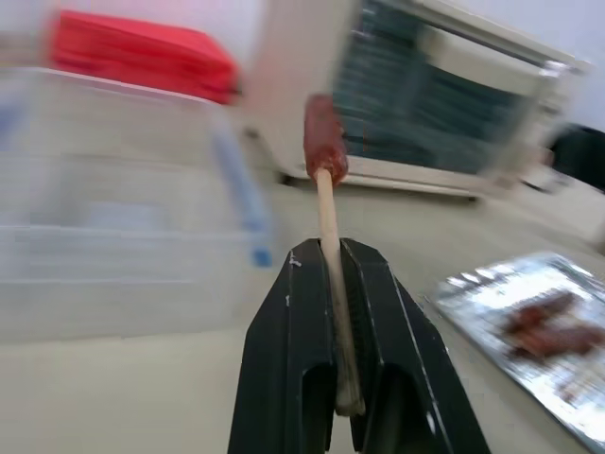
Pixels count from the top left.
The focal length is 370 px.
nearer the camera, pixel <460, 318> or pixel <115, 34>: pixel <460, 318>
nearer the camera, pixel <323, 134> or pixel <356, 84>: pixel <323, 134>
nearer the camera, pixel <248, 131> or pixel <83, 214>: pixel <83, 214>
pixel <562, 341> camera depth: 25.3 cm
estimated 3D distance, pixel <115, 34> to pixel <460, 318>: 48.8 cm
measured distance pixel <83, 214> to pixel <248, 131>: 24.5 cm
